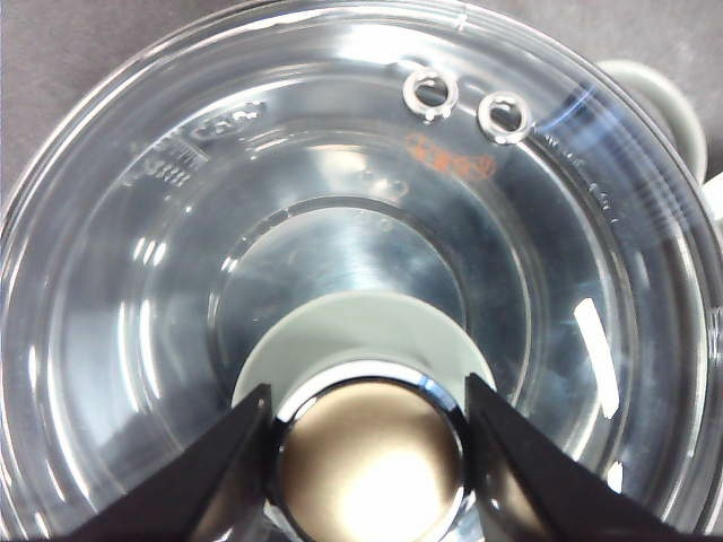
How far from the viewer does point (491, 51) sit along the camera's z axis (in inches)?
6.38

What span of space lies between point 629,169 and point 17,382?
210 mm

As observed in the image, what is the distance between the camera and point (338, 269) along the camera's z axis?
258 millimetres

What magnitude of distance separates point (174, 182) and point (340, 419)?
0.479ft

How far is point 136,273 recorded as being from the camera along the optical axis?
21.4 cm

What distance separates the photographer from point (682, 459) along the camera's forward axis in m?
0.172

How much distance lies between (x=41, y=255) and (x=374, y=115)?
123mm

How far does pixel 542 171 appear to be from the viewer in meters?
0.184

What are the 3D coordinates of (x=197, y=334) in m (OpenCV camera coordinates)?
(-0.086, 0.031, 0.248)

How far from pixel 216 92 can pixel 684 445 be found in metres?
0.195

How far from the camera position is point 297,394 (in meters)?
0.090

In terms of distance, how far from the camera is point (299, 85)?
17.5 centimetres

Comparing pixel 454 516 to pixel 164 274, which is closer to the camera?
pixel 454 516

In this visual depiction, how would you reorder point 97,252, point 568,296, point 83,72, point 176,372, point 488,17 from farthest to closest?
point 83,72 → point 176,372 → point 568,296 → point 97,252 → point 488,17

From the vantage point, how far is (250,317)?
0.258 m

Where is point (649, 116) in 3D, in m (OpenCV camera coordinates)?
(0.085, -0.048, 0.161)

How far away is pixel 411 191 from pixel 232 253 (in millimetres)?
92

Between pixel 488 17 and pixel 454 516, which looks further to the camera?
pixel 488 17

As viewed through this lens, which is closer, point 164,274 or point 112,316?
point 112,316

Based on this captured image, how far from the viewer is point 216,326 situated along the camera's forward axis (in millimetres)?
256

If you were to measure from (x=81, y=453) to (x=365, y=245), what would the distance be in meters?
0.147

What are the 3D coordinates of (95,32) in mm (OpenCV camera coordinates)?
(-155, -132, 285)

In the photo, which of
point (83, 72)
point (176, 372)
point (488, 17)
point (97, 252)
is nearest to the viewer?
point (488, 17)
